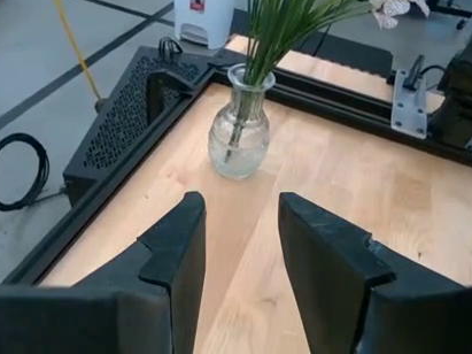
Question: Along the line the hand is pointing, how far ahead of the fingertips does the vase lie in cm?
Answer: 30.2 cm ahead.

